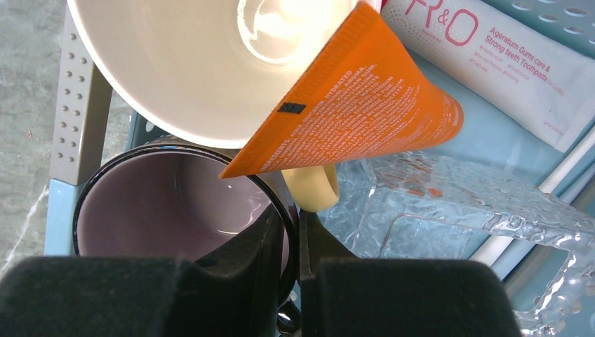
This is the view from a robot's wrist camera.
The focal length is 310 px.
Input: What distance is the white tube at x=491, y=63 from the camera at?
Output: 152 millimeters.
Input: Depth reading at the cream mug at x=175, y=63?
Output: 95 millimeters.
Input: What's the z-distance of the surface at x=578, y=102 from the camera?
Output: 172 millimeters.
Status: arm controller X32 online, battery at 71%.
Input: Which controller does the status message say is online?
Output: X32
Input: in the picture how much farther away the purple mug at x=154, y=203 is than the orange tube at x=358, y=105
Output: 79 millimeters.
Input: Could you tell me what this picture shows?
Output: A dark gripper reaches over a blue container holding an orange tube, a white tube, a cream round vessel, a purplish cup with a dark rim and a clear plastic-looking piece.
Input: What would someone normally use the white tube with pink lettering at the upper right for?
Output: It holds toothpaste for brushing teeth.
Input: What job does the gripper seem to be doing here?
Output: Handling items in a bin
